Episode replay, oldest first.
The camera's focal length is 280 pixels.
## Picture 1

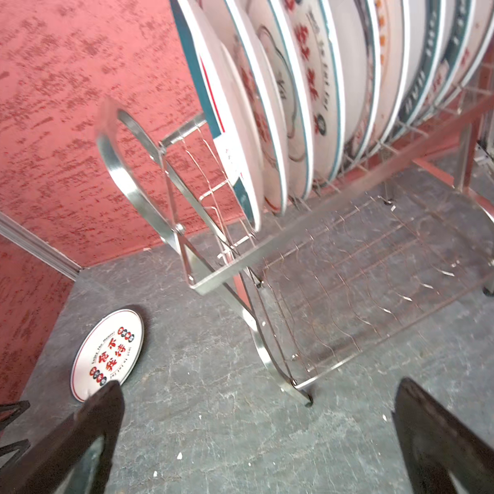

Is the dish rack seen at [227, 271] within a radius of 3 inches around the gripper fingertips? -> No
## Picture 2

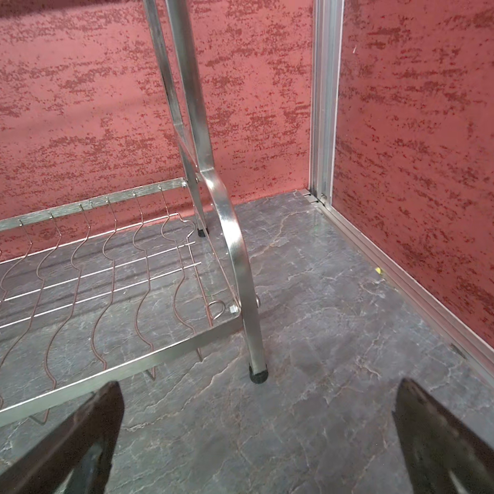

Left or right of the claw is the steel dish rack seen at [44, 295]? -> Left
